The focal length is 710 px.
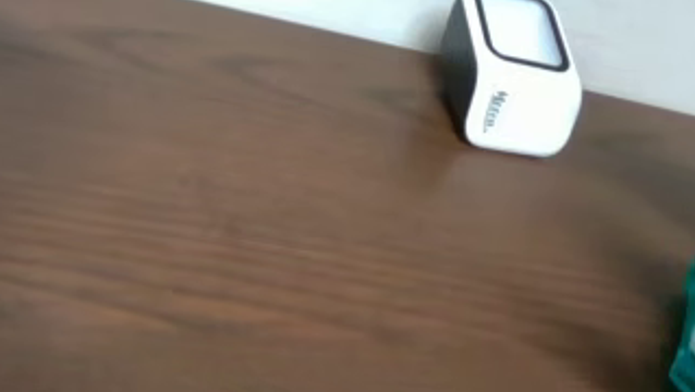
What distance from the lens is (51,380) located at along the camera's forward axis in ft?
0.909

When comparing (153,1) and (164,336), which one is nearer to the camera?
(164,336)

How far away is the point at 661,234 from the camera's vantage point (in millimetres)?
483

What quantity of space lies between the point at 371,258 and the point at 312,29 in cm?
27.5

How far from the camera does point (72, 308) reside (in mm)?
306

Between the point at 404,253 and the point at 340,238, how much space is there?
3.6 cm

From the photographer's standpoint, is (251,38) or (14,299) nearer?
(14,299)

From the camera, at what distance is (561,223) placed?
45.9 centimetres

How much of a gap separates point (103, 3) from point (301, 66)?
0.467ft

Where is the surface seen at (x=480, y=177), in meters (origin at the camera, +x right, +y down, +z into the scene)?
(0.092, -0.013, 0.478)

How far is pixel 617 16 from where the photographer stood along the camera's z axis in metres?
0.625

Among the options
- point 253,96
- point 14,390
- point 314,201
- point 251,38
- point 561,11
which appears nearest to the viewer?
point 14,390

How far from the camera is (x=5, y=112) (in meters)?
0.400

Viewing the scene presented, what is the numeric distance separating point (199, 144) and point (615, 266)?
0.870 ft

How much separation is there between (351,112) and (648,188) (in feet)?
0.795

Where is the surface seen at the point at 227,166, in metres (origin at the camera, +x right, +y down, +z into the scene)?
(-0.065, -0.016, 0.413)

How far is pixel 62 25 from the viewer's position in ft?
1.601

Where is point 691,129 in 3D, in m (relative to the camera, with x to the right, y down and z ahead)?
(0.343, -0.067, 0.664)

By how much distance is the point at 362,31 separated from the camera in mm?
609

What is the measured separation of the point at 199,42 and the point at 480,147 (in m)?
0.212

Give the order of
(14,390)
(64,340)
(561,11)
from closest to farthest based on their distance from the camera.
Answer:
1. (14,390)
2. (64,340)
3. (561,11)

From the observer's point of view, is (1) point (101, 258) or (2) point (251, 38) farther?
(2) point (251, 38)

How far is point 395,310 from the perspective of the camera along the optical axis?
353mm
